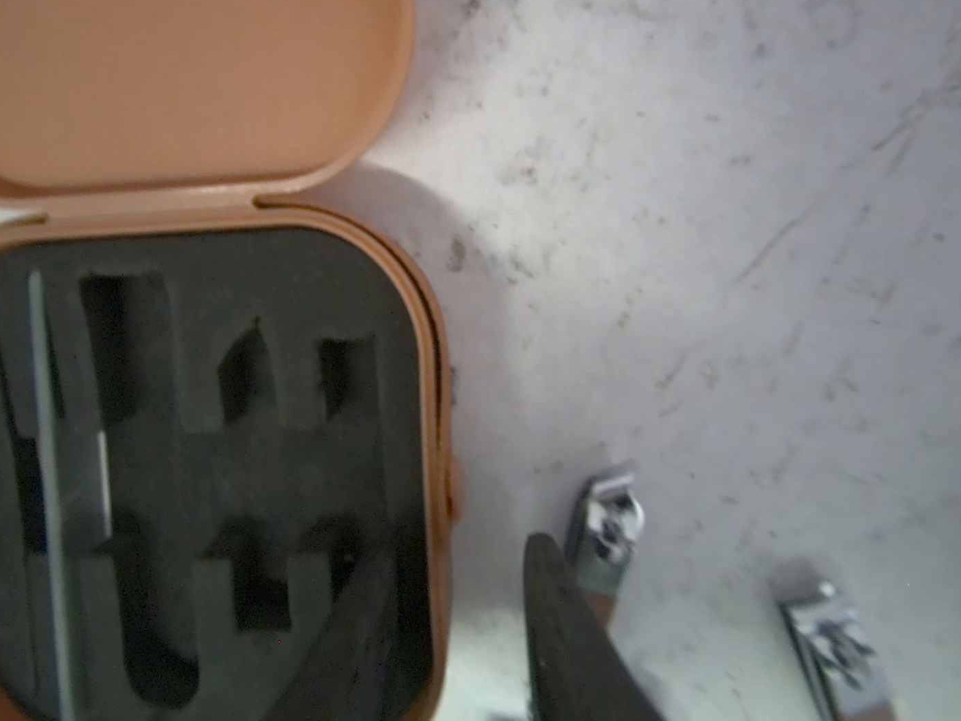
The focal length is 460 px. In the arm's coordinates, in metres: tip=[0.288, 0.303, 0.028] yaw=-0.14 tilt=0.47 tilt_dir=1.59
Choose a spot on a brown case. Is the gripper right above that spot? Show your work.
Brown case: at (215, 12)
Where the gripper would land: (459, 565)
Gap right in the picture ≈ -0.042 m
Gap up in the picture ≈ 0.098 m
Picture right, in the arm's axes = (cos(yaw), sin(yaw)) = (cos(-0.14), sin(-0.14)) = (0.990, -0.140)
Picture up, in the arm's axes = (-sin(yaw), cos(yaw)) = (0.140, 0.990)
Move = gap right * picture right + gap up * picture up = -0.042 * (0.990, -0.140) + 0.098 * (0.140, 0.990) = (-0.028, 0.103) m
New position = tip + move = (0.288, 0.303) + (-0.028, 0.103) = (0.260, 0.406) m
Distance to move = sqrt((-0.028)^2 + 0.103^2) = 0.107 m
Lined up (within 0.02 m)? 0.107 >= 0.02, so no
